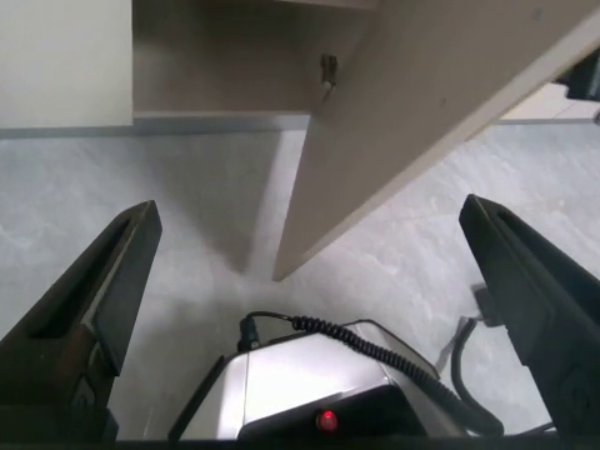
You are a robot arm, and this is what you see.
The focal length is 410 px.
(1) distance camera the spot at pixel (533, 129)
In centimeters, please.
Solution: Estimated at 145.2 centimeters.
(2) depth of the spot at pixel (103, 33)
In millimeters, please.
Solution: 606 millimeters, roughly.
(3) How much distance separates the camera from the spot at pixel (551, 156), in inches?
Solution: The spot at pixel (551, 156) sits about 56.3 inches away.
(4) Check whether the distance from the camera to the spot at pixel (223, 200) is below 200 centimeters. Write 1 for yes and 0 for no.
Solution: 1
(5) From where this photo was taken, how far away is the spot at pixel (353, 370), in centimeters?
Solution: About 60.2 centimeters.
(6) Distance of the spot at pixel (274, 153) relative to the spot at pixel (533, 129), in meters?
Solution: Around 0.986 meters.
